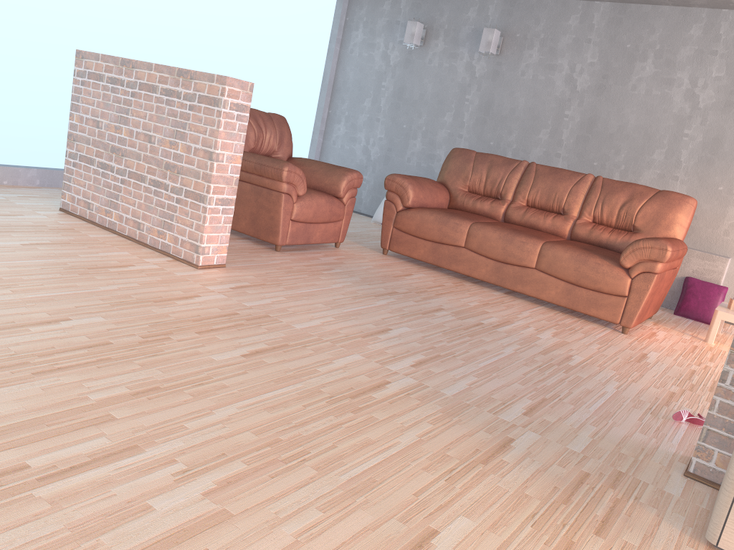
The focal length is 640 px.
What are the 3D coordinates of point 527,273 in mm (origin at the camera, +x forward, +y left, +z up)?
(4469, -1126, 8)

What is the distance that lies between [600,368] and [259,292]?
5.95ft

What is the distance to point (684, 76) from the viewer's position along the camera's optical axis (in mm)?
5381

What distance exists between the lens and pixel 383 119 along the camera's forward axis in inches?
279

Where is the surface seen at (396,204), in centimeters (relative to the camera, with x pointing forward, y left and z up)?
(503, -24, 56)

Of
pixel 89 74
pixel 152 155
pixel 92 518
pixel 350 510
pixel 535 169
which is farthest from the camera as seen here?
pixel 535 169

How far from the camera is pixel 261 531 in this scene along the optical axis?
146cm

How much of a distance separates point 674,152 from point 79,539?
5.50 m

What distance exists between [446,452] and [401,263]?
9.77 ft

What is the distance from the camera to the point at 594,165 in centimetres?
584

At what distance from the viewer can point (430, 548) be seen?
1525 mm

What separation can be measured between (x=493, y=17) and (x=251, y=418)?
5.49 m

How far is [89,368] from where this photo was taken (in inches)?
82.0

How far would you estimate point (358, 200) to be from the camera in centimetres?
735

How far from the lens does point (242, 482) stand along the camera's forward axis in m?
1.63

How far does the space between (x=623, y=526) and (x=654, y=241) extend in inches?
102

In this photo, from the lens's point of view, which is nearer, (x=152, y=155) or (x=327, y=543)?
(x=327, y=543)

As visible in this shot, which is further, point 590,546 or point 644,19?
point 644,19

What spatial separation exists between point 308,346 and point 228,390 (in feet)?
2.02

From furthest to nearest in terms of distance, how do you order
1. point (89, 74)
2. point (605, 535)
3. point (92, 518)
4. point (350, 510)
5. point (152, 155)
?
point (89, 74) > point (152, 155) > point (605, 535) > point (350, 510) > point (92, 518)

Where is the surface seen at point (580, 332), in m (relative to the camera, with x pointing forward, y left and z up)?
(3.95, -1.33, -0.36)

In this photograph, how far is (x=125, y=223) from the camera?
3906 millimetres

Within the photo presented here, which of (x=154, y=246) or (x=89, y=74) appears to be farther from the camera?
(x=89, y=74)
